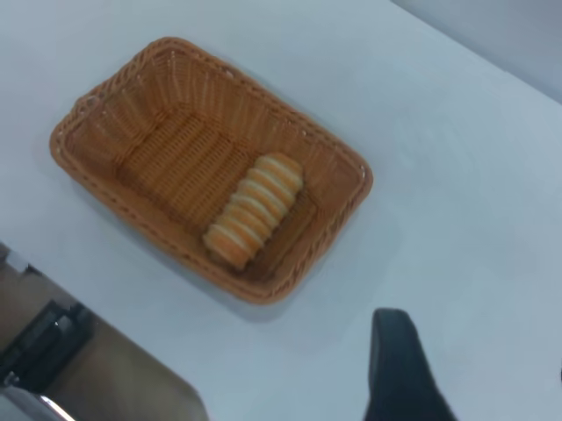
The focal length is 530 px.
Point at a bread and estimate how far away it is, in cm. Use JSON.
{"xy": [253, 210], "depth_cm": 56.5}
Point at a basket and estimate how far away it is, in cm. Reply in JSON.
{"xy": [89, 162], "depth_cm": 57.8}
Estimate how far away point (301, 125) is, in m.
0.580
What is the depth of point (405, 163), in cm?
66.2
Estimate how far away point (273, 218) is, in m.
0.575
